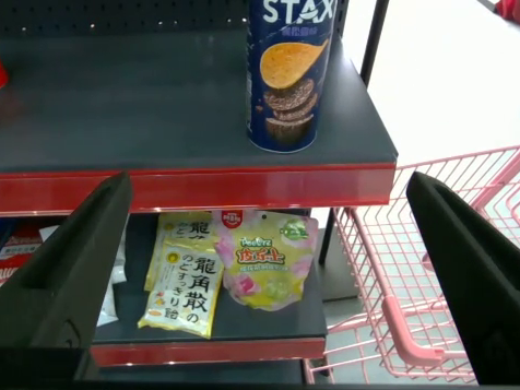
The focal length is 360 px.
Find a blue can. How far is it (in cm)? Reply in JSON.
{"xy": [291, 23], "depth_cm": 23.7}
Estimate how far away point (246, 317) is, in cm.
65.8
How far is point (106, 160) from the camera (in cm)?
32.3
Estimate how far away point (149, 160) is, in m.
0.321
